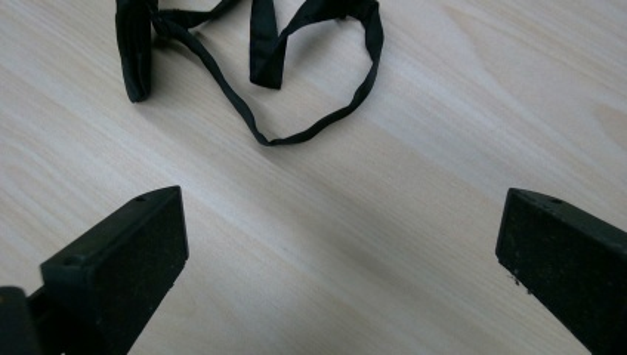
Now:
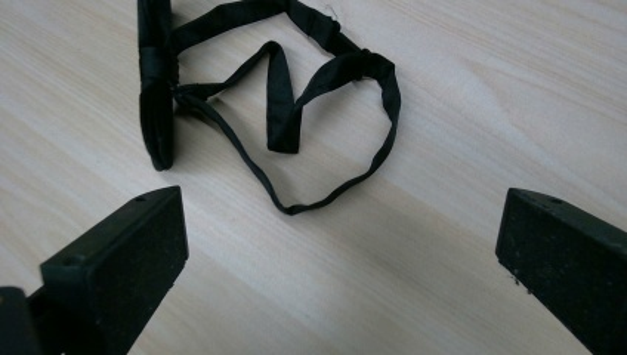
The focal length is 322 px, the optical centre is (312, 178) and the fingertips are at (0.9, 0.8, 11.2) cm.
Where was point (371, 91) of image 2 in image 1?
[355, 31]
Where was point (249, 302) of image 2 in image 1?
[226, 236]
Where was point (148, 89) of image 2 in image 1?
[124, 8]
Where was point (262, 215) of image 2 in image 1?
[242, 150]
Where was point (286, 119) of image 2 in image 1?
[269, 54]
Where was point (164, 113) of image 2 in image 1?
[142, 37]
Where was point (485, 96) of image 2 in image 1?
[461, 42]
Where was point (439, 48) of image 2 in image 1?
out of view
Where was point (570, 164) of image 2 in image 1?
[534, 109]
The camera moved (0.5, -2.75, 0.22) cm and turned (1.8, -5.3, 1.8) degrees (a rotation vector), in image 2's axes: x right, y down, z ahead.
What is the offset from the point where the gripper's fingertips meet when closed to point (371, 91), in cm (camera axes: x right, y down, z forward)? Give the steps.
In image 1: (355, 31)
Lens distortion: small
With the camera's turn undone = (355, 31) rotated by (-1.8, 5.3, -1.8) degrees = (380, 39)
Parallax in y = 39 - 91 = -52 px
Pixels from centre = 39 - 178 = -139 px
Depth = (focal length * move down - pixels from centre * move ahead) / parallax = (322 * (-2.75) - (-139) * 0.22) / (-52) = (-885.5 - (-30.58)) / (-52) = -854.92 / (-52) = 16.4 cm
Right of the camera = (x - centre x) * depth / focal length = (371 - 312) * 16.4 / 322 = 3.0 cm
Down from the camera = (y - centre y) * depth / focal length = (91 - 178) * 16.4 / 322 = -4.4 cm
Offset = (right, down, depth) - fingertips = (3.0, -4.4, 16.4) - (0.9, 0.8, 11.2) = (2.1, -5.2, 5.2) cm
Between the fingers? no
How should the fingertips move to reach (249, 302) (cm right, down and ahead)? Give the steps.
In image 1: (226, 236)
Lens distortion: small
With the camera's turn undone = (226, 236) rotated by (-1.8, 5.3, -1.8) degrees = (259, 247)
Parallax in y = 247 - 302 = -55 px
Pixels from centre = 247 - 178 = 69 px
Depth = (focal length * move down - pixels from centre * move ahead) / parallax = (322 * (-2.75) - 69 * 0.22) / (-55) = (-885.5 - 15.18) / (-55) = -900.68 / (-55) = 16.4 cm
Right of the camera = (x - centre x) * depth / focal length = (249 - 312) * 16.4 / 322 = -3.2 cm
Down from the camera = (y - centre y) * depth / focal length = (302 - 178) * 16.4 / 322 = 6.3 cm
Offset = (right, down, depth) - fingertips = (-3.2, 6.3, 16.4) - (0.9, 0.8, 11.2) = (-4.1, 5.5, 5.2) cm
Between the fingers? no
